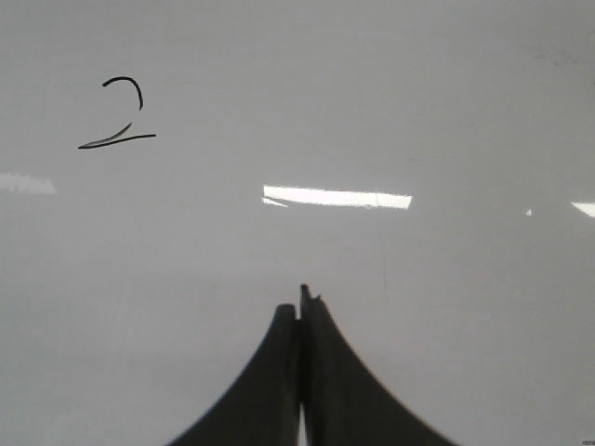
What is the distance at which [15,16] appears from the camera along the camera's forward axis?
1.221 feet

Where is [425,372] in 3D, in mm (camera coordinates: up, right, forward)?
(-122, 100, 352)

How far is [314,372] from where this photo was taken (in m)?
0.08

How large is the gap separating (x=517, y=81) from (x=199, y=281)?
0.30 m

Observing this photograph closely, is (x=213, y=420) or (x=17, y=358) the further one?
(x=17, y=358)

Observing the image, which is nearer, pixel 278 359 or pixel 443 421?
pixel 278 359

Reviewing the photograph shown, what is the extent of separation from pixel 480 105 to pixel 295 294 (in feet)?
0.68

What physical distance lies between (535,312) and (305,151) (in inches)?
8.47

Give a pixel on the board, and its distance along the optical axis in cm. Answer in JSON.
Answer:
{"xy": [418, 111], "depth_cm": 36.4}

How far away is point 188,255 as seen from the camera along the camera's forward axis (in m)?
0.36

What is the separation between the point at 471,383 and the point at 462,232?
0.375 feet

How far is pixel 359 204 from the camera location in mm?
359

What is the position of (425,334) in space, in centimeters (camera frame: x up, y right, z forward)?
(-9.4, 10.0, 35.3)

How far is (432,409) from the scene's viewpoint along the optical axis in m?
0.35

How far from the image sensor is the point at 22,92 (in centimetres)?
36.8

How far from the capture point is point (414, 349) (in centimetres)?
35.3

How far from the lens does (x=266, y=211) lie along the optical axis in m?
0.36

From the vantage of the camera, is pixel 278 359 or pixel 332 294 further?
pixel 332 294
